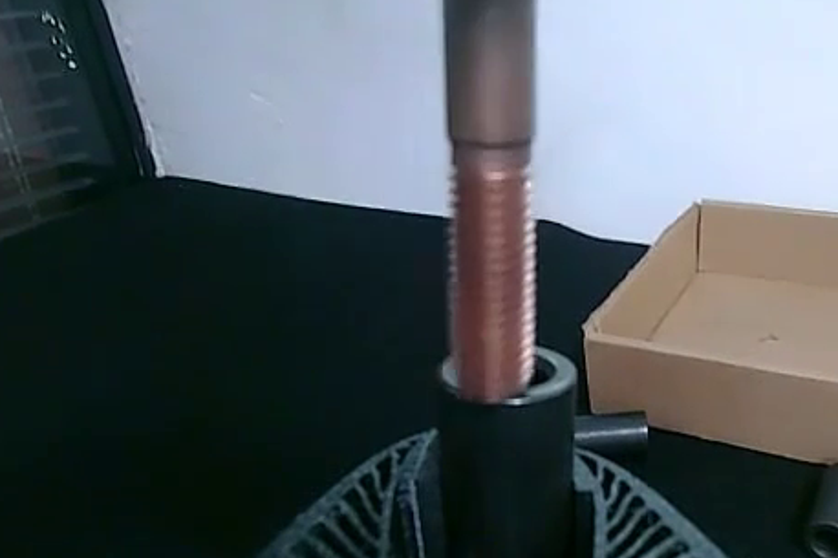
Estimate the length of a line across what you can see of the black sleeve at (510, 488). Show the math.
Physical span ≈ 1.8 cm
Edges: (439, 487), (573, 489)
Span in the image = √((573 − 439)² + (489 − 487)²) = 134 px
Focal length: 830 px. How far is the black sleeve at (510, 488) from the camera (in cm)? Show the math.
Depth = focal length × physical span / span in the image = 830 × 1.8 / 134 = 11.1 cm
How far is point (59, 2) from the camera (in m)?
0.45
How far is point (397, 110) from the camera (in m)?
0.42
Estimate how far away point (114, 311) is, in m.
0.39
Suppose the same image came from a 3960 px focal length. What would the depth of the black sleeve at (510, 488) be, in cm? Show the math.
Depth = focal length × physical span / span in the image = 3960 × 1.8 / 134 = 53.2 cm
